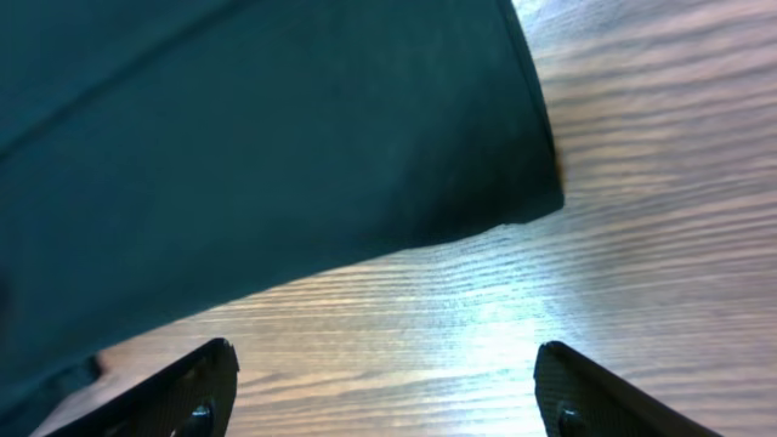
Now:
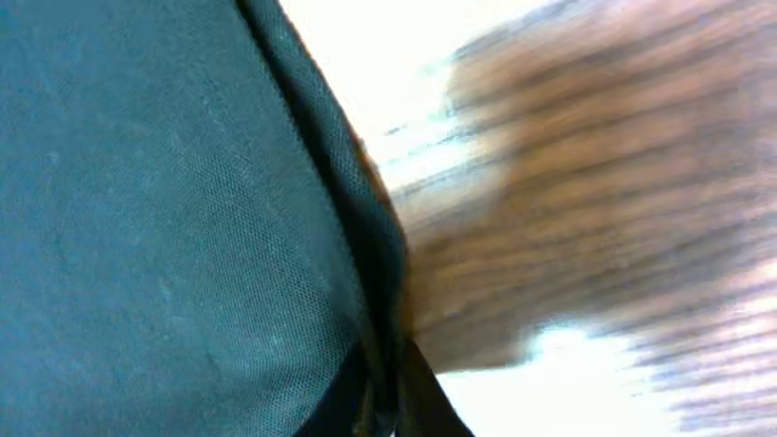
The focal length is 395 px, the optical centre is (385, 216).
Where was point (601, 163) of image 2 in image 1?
[622, 159]
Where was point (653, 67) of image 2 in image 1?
[653, 123]
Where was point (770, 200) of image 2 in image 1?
[685, 187]
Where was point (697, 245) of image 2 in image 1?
[653, 201]
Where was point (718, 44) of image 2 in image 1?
[679, 120]
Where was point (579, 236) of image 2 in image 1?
[604, 189]
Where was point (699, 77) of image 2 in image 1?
[670, 131]
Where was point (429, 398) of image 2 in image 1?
on the gripper
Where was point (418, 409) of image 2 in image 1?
on the gripper
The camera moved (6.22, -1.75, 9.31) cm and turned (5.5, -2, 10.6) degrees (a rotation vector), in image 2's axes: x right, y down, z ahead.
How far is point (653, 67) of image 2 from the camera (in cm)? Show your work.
In image 1: (653, 123)
Lens distortion: small
Without the rotation = (653, 123) rotated by (-5.5, 2, -10.6) degrees = (648, 112)
Disparity in y = 112 − 67 = 45 px
Pixels from centre = 112 − 216 = -104 px
Depth = (focal length × move down − pixels from centre × move ahead) / disparity = (395 × (-1.75) − (-104) × 9.31) / 45 = (-691.25 − (-968.24)) / 45 = 276.99 / 45 = 6.2 cm
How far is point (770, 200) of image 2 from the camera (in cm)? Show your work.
In image 1: (685, 187)
Lens distortion: small
Without the rotation = (685, 187) rotated by (-5.5, 2, -10.6) degrees = (697, 168)
Disparity in x = 697 − 770 = -73 px
Pixels from centre = 697 − 385 = 312 px
Depth = (focal length × move right − pixels from centre × move ahead) / disparity = (395 × 6.22 − 312 × 9.31) / (-73) = (2456.9 − 2904.72) / (-73) = -447.82 / (-73) = 6.1 cm
